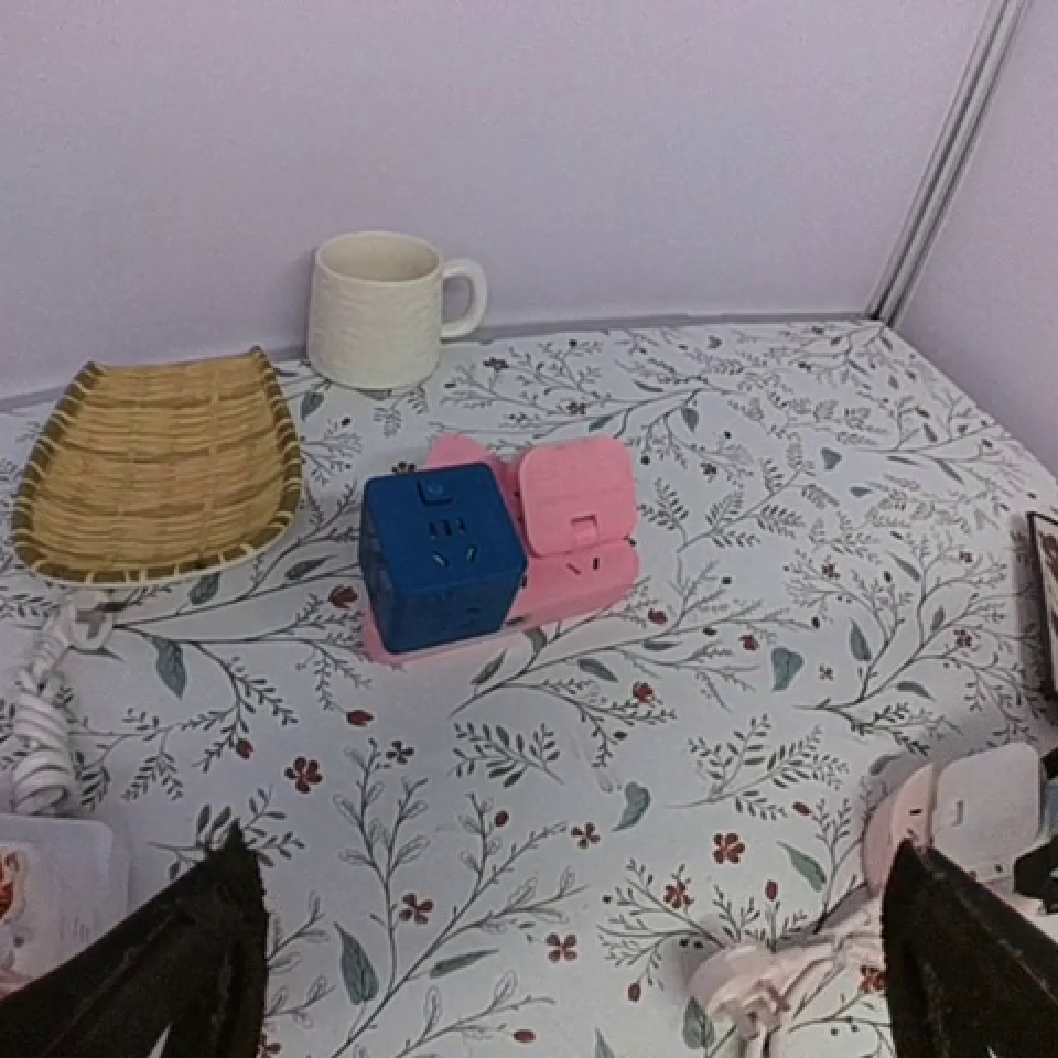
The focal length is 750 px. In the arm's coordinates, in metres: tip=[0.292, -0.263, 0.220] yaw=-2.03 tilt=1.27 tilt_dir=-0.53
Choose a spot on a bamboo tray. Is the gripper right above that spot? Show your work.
Bamboo tray: at (162, 474)
Going straight down, the gripper lands at: (453, 1053)
Offset right in the picture ≈ -0.208 m
Offset up in the picture ≈ 0.282 m
Picture right, in the arm's axes = (cos(yaw), sin(yaw)) = (cos(-2.03), sin(-2.03)) = (-0.443, -0.896)
Picture up, in the arm's axes = (-sin(yaw), cos(yaw)) = (0.896, -0.443)
Move = offset right × picture right + offset up × picture up = -0.208 × (-0.443, -0.896) + 0.282 × (0.896, -0.443) = (0.345, 0.061) m
Target = tip + move = (0.292, -0.263) + (0.345, 0.061) = (0.637, -0.202) m
Distance to move = √(0.345² + 0.061²) = 0.350 m
Lined up (within 0.02 m)? 0.350 ≥ 0.02, so no
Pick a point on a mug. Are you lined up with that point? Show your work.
Mug: at (375, 336)
Going straight down, the gripper lands at: (453, 1053)
Offset right in the picture ≈ -0.099 m
Offset up in the picture ≈ 0.404 m
Picture right, in the arm's axes = (cos(yaw), sin(yaw)) = (cos(-2.03), sin(-2.03)) = (-0.443, -0.896)
Picture up, in the arm's axes = (-sin(yaw), cos(yaw)) = (0.896, -0.443)
Move = offset right × picture right + offset up × picture up = -0.099 × (-0.443, -0.896) + 0.404 × (0.896, -0.443) = (0.406, -0.090) m
Target = tip + move = (0.292, -0.263) + (0.406, -0.090) = (0.698, -0.353) m
Distance to move = √(0.406² + (-0.090)²) = 0.416 m
Lined up (within 0.02 m)? 0.416 ≥ 0.02, so no
